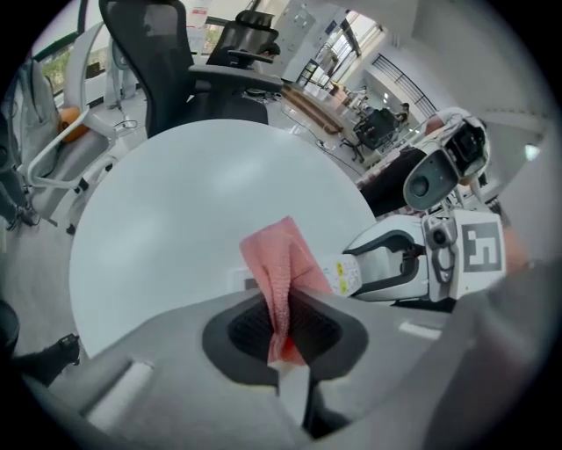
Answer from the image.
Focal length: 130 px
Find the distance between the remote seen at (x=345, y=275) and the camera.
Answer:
~5.6 inches
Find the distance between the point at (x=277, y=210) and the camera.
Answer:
~6.8 inches
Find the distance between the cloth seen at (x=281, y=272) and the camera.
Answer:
~3.8 inches
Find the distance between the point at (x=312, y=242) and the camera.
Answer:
~7.1 inches
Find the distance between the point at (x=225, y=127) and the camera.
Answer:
~7.2 inches
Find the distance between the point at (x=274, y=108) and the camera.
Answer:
~69.3 inches
